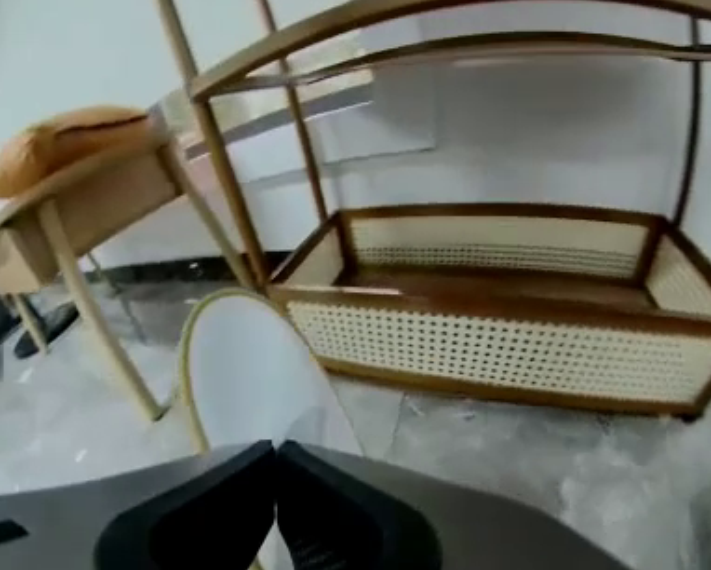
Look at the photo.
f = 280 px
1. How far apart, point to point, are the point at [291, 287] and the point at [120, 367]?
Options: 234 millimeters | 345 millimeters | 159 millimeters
345 millimeters
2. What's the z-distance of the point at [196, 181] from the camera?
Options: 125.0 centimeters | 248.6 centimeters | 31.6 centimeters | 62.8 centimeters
62.8 centimeters
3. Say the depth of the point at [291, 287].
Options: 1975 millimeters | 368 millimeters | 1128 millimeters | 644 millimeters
368 millimeters
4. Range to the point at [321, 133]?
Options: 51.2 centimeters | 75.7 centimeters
51.2 centimeters
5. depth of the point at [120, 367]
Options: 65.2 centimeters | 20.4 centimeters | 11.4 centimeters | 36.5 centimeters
36.5 centimeters
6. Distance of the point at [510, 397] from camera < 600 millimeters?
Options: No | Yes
Yes
